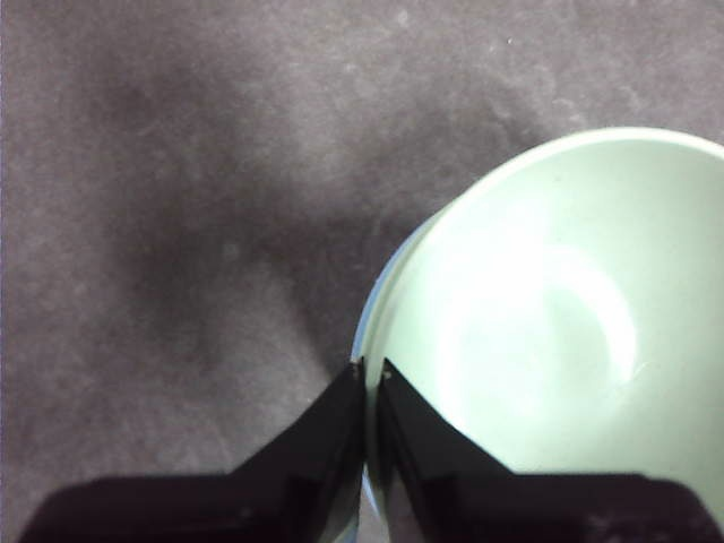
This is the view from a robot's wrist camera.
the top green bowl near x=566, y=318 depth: 16.3 cm
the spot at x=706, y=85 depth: 25.9 cm
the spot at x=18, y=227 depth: 19.2 cm
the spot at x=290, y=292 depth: 20.6 cm
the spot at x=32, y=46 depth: 20.3 cm
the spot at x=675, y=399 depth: 15.9 cm
